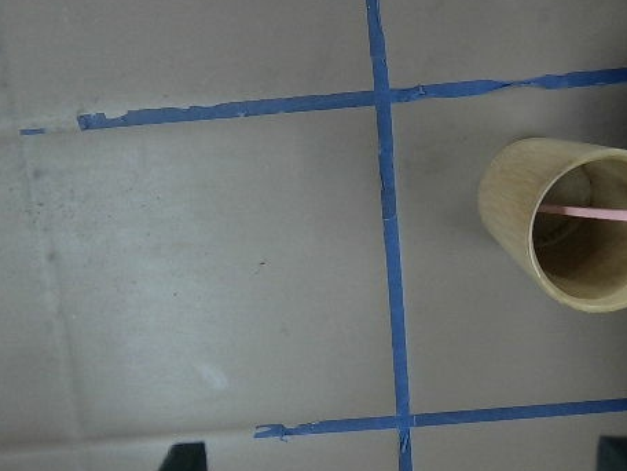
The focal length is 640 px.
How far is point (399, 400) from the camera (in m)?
0.474
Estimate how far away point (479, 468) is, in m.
0.485
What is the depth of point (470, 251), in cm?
45.3
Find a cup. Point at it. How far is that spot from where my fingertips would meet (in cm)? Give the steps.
Where the fingertips would meet: at (398, 458), depth ≈ 16.0 cm
Cup: at (593, 265), depth ≈ 37.9 cm
Forward = object depth − fingertip depth = 37.9 − 16.0 = 21.9 cm
Right of the fingertips ≈ 13.1 cm
Down from the fingertips ≈ -3.3 cm
Distance = √(forward² + right² + down²) = √(21.9² + 13.1² + (-3.3)²) = 25.7 cm
